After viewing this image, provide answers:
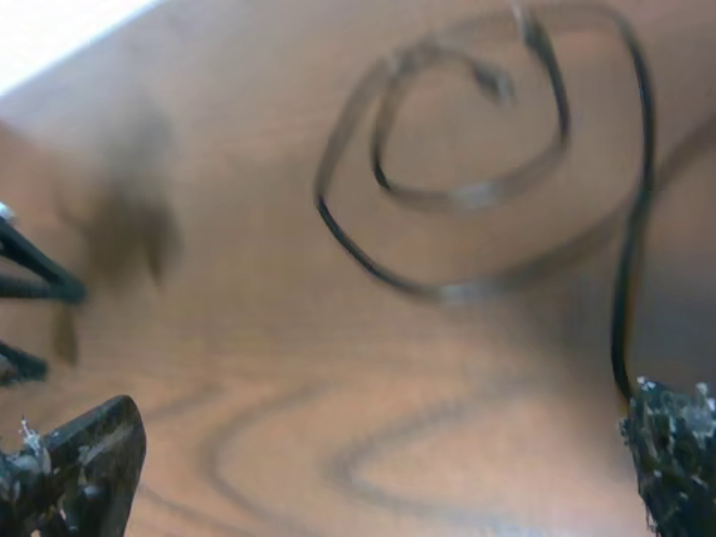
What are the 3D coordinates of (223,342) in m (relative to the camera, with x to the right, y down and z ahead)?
(-0.089, 0.049, 0.324)

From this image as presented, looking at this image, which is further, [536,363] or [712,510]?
[536,363]

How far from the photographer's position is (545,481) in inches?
7.74

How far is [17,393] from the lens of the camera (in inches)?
17.04

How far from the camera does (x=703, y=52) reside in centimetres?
23.1

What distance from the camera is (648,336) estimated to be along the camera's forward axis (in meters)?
0.197

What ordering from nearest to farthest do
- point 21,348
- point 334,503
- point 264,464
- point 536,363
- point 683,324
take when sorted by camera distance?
point 683,324, point 536,363, point 334,503, point 264,464, point 21,348

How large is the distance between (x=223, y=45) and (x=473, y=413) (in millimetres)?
440

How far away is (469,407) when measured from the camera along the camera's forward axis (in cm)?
22.4

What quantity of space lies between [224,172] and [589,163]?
27.9cm

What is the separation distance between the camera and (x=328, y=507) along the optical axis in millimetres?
240

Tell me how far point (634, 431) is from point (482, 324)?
5.69 inches

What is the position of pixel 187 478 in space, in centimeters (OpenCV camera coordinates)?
(-10.3, 12.7, 29.5)

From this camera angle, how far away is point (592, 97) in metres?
0.253

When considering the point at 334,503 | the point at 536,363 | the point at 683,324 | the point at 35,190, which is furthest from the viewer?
the point at 35,190

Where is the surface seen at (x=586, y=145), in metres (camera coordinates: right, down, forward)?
(0.118, -0.063, 0.244)

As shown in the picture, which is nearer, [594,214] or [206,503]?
[594,214]

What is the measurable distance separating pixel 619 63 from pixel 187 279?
1.039 feet

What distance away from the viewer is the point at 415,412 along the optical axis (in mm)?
237

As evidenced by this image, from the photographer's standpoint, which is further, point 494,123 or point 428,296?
point 494,123

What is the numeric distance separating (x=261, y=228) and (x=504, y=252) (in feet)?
0.586

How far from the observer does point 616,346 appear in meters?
0.201

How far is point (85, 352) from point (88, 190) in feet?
0.657
